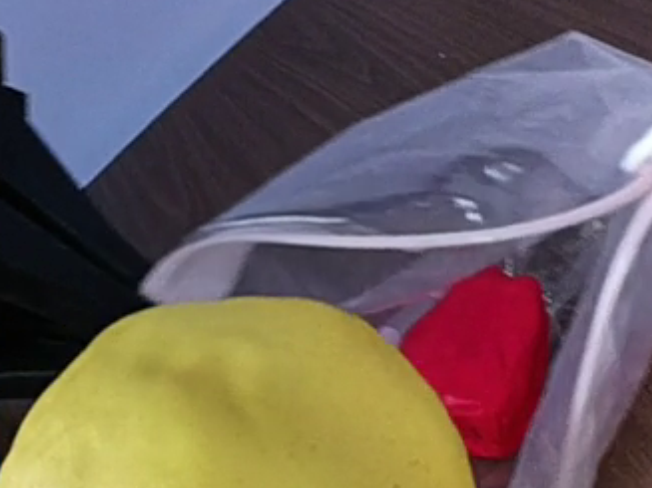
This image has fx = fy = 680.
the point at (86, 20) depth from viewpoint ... 0.634 m
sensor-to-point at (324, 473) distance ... 0.072 m
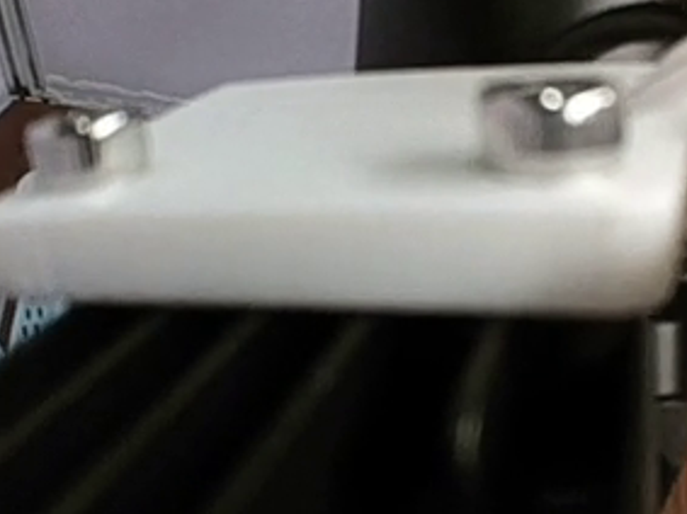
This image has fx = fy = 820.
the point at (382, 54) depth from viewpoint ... 0.113 m
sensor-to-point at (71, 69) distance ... 0.792 m
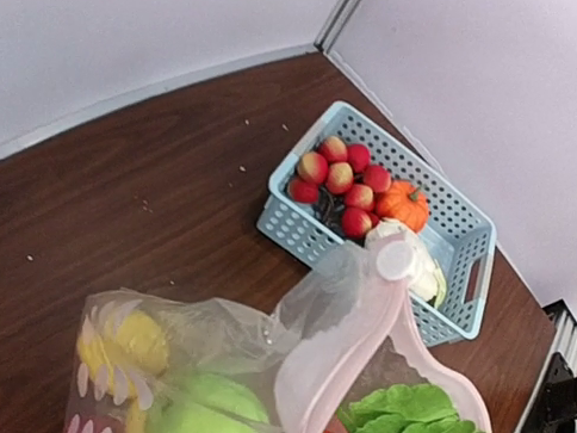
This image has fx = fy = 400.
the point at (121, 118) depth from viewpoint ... 0.482 m
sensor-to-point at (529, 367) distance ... 0.537 m
